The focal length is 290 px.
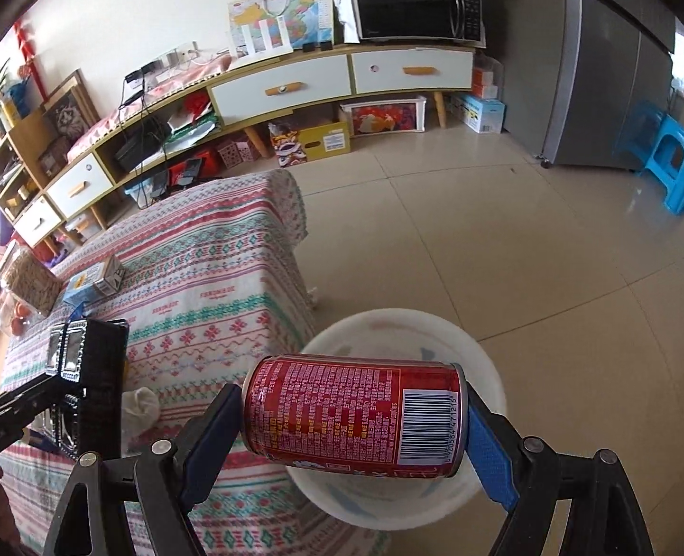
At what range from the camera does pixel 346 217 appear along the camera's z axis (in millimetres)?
815

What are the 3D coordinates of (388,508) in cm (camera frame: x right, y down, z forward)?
(3.5, 17.5, 17.0)

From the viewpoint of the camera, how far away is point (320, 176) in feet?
3.17

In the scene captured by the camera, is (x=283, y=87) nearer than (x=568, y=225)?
No

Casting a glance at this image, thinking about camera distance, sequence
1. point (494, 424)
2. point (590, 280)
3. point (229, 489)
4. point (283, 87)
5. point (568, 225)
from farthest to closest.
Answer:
point (283, 87) > point (568, 225) > point (590, 280) > point (229, 489) > point (494, 424)

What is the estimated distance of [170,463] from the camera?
0.186 ft

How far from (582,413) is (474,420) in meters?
0.61

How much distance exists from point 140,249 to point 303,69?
0.82m

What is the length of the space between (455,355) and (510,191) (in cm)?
80.3

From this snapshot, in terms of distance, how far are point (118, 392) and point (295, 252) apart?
0.64 m

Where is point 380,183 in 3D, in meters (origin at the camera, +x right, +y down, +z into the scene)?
(0.121, -0.302, 0.895)

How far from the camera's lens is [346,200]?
86.4 centimetres

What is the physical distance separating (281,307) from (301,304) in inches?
3.89

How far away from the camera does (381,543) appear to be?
0.840 feet

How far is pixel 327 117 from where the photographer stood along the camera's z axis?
1122 mm

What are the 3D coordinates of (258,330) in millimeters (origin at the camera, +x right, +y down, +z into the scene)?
(-79, 48, 265)

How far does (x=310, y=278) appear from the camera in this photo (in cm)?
70.2

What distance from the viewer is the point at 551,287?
0.59 meters

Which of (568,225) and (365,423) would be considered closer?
(365,423)

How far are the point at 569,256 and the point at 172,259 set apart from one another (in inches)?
35.87

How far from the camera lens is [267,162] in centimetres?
108.3

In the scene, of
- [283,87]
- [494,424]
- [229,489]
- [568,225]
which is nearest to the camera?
[494,424]

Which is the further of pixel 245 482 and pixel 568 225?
pixel 568 225
